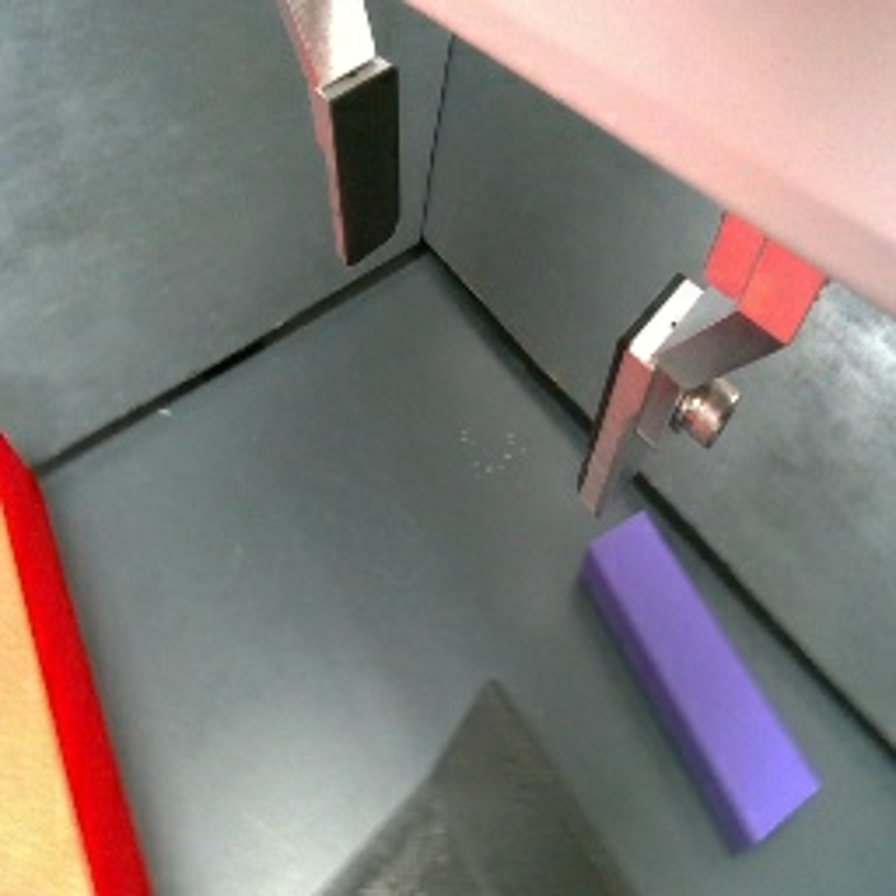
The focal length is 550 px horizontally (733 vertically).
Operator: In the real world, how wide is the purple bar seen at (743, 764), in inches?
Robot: 1.5 in, roughly.
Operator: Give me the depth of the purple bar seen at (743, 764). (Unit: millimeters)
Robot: 198 mm or so.
